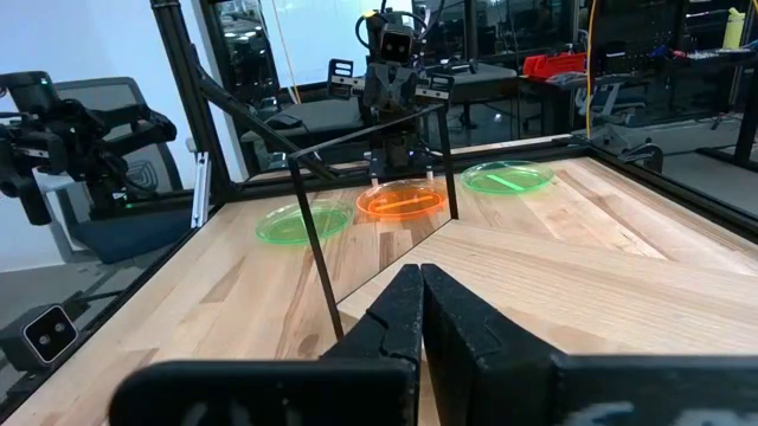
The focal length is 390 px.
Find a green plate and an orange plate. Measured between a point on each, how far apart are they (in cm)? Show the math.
Green plate: pixel (509, 178), depth ≈ 68.6 cm
Orange plate: pixel (400, 200), depth ≈ 65.8 cm
Difference across the image ≈ 19.9 cm
Depth difference = 68.6 − 65.8 = 2.8 cm
Straight-line distance = √(difference across the image² + depth difference²) = √(19.9² + 2.8²) = 20.1 cm
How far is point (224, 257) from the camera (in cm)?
54.8
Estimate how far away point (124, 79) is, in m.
1.75
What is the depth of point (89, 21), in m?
2.36
